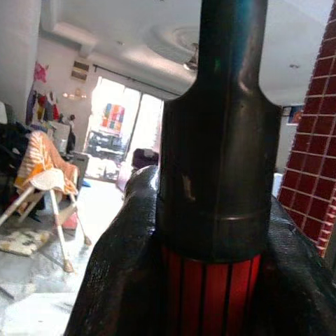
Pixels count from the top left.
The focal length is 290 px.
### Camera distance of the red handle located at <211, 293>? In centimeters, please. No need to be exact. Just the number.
6

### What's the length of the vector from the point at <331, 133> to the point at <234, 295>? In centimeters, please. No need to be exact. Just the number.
73

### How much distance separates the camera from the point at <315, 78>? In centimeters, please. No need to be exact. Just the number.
75

